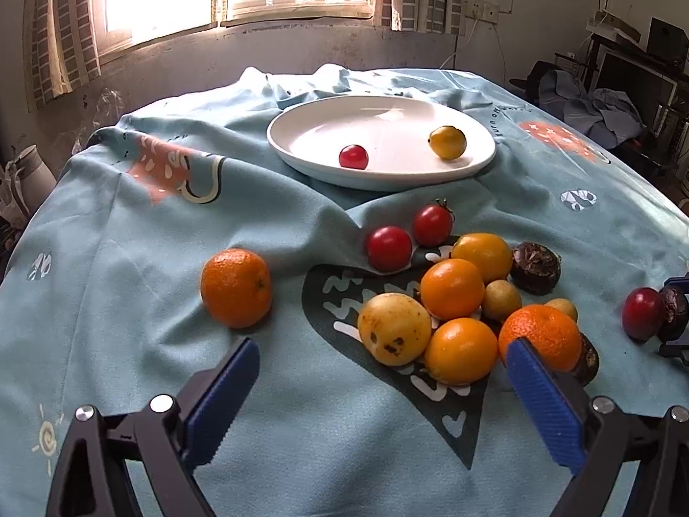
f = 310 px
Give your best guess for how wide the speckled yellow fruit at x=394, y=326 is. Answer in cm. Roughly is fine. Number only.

4

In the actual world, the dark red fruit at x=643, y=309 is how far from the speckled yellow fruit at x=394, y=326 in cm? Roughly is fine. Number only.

18

